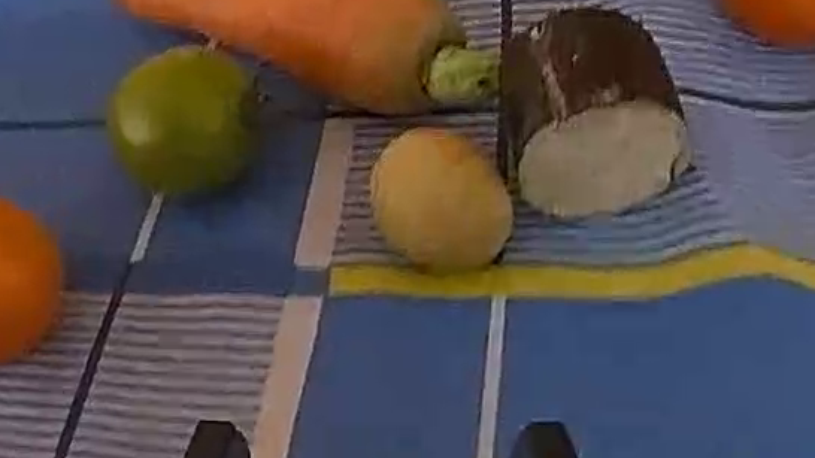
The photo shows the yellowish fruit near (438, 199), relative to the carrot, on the right.
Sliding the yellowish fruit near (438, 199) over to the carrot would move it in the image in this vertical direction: up.
